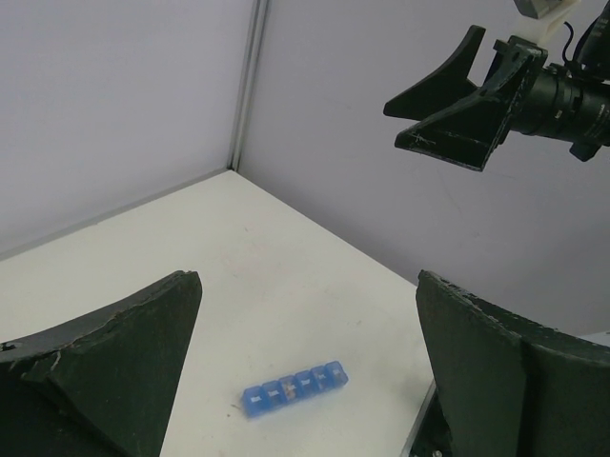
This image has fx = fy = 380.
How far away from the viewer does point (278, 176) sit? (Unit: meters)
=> 1.017 m.
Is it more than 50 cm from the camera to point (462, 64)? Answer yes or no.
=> No.
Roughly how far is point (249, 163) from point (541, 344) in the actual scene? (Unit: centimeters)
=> 102.4 cm.
